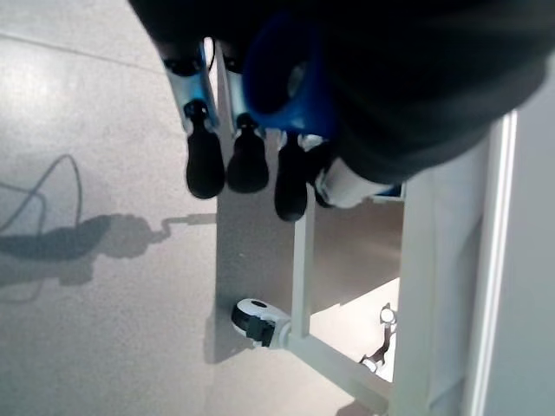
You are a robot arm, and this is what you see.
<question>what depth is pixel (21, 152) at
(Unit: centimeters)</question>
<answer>39.5</answer>
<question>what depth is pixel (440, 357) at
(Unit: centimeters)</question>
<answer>23.8</answer>
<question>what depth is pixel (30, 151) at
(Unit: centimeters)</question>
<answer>40.1</answer>
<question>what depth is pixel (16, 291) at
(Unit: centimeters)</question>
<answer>39.8</answer>
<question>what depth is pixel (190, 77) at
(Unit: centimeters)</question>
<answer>11.1</answer>
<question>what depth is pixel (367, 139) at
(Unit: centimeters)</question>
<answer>7.3</answer>
